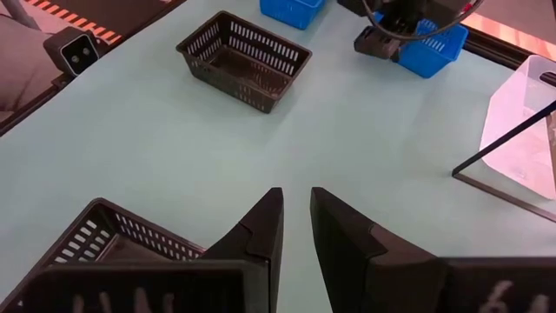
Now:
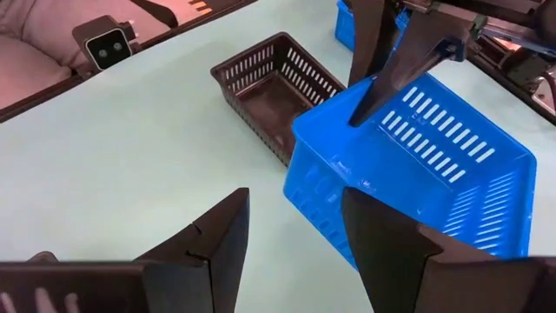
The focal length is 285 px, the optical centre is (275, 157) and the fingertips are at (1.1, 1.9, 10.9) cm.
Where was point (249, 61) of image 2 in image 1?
[204, 37]
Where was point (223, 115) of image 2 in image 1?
[195, 86]
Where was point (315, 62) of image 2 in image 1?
[257, 27]
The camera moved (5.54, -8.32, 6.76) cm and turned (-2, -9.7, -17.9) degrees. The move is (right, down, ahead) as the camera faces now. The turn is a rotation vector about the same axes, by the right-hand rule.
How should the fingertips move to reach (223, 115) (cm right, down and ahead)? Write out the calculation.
Same point in image 1: (195, 86)
Lens distortion: small
With the camera's turn undone = (195, 86) rotated by (2, 9.7, 17.9) degrees = (270, 64)
Disparity in y = 64 - 115 = -51 px
Pixels from centre = 64 - 157 = -93 px
Depth = (focal length × move down - pixels from centre × move ahead) / disparity = (285 × (-8.32) - (-93) × 6.76) / (-51) = (-2371.2 - (-628.68)) / (-51) = -1742.52 / (-51) = 34.2 cm
Right of the camera = (x - centre x) × depth / focal length = (223 - 275) × 34.2 / 285 = -6.2 cm
Down from the camera = (y - centre y) × depth / focal length = (115 - 157) × 34.2 / 285 = -5.0 cm
From the fingertips = (right, down, depth) - fingertips = (-6.2, -5.0, 34.2) - (1.1, 1.9, 10.9) = (-7.3, -6.9, 23.3) cm
Between the fingers? no
